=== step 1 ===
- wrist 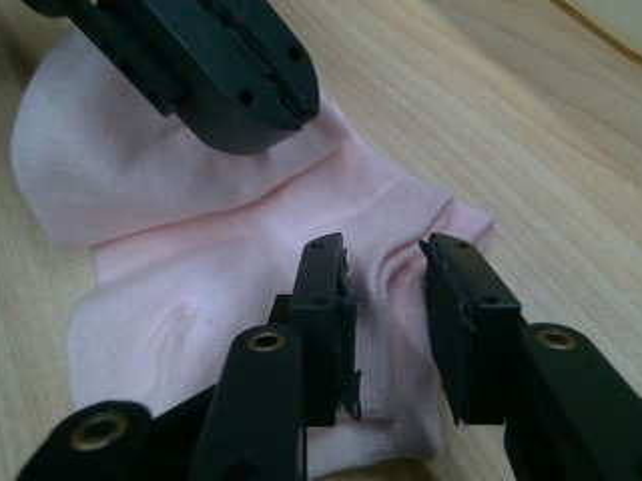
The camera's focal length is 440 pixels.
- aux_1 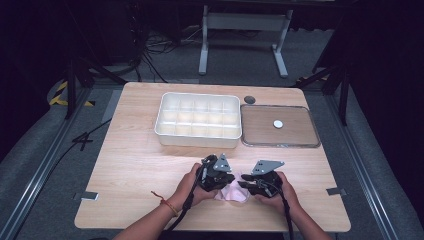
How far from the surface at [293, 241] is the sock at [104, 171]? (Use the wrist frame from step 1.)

roughly 2.1 inches

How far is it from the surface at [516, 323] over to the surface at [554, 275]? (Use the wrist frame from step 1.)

roughly 2.3 inches

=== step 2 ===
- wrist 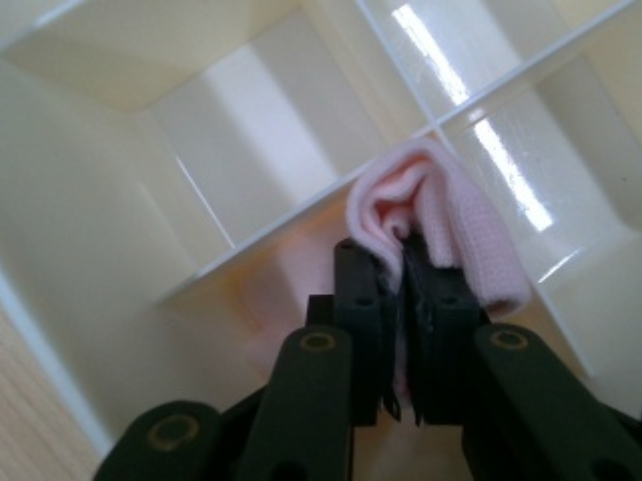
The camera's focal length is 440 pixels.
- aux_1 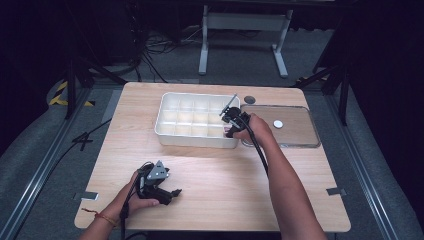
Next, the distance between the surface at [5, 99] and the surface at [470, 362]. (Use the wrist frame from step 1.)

roughly 7.1 inches

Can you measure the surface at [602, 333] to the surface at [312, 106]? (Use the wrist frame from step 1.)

roughly 3.6 inches

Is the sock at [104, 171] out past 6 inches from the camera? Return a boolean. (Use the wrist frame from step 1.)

false

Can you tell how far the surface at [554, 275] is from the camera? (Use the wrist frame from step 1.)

roughly 4.5 inches

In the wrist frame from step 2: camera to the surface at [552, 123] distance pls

roughly 4.9 inches

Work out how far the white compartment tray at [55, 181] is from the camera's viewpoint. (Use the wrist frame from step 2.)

roughly 3.2 inches

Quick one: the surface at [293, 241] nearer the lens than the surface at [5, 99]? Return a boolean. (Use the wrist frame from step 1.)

true

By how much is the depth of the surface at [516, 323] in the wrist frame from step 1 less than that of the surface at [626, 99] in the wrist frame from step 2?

2.0 inches

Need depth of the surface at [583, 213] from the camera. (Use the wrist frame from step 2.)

roughly 4.9 inches

